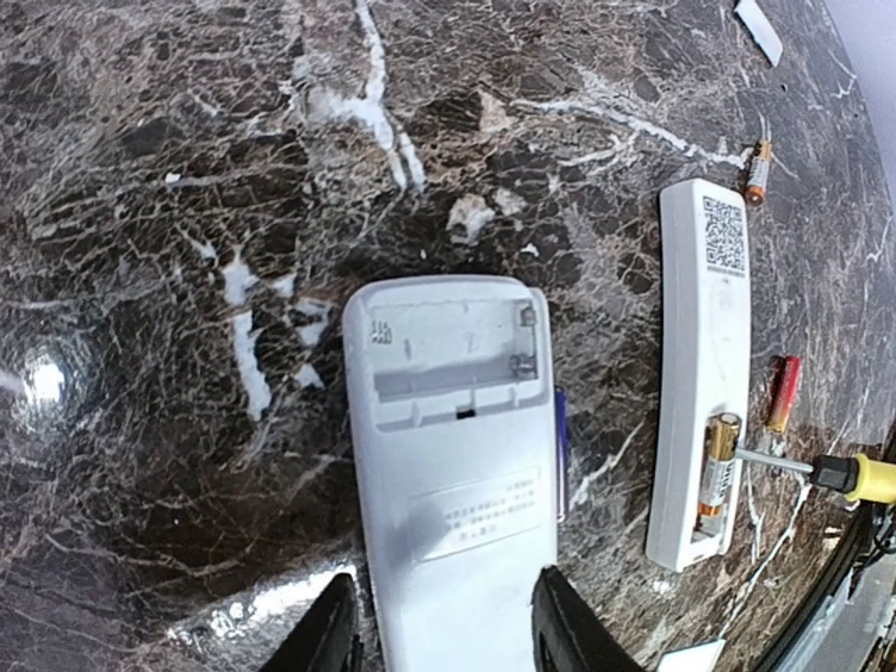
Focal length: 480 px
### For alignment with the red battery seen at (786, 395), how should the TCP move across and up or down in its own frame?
182 mm to the right, then 25 mm down

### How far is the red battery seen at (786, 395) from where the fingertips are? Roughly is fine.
216 mm

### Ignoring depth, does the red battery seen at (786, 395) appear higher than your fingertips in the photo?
yes

